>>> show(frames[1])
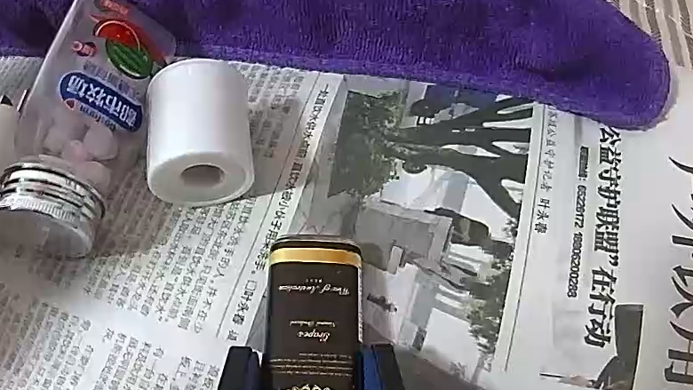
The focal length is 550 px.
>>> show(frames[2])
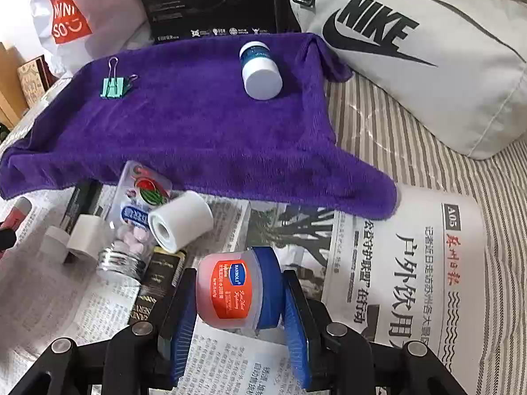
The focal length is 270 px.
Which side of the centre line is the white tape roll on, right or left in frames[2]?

Left.

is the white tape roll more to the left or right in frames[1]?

Left.

